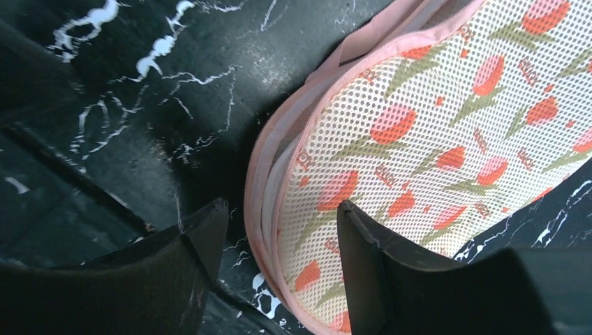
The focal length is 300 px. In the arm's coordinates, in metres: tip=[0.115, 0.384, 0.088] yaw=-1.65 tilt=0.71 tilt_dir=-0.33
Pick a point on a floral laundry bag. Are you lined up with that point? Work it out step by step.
Floral laundry bag: at (434, 130)
Where the gripper would land if lowered vertically: (279, 204)
Error right in the image ≈ 0.097 m
Error up in the image ≈ 0.035 m
Image right, in the arm's axes = (cos(yaw), sin(yaw)) = (cos(-1.65), sin(-1.65)) = (-0.079, -0.997)
Image up, in the arm's axes = (-sin(yaw), cos(yaw)) = (0.997, -0.079)
Move = error right × image right + error up × image up = 0.097 × (-0.079, -0.997) + 0.035 × (0.997, -0.079) = (0.027, -0.099) m
Target = tip + move = (0.115, 0.384) + (0.027, -0.099) = (0.142, 0.285) m
Length of the move = √(0.027² + (-0.099)²) = 0.103 m
Lined up (within 0.02 m)? 0.103 ≥ 0.02, so no
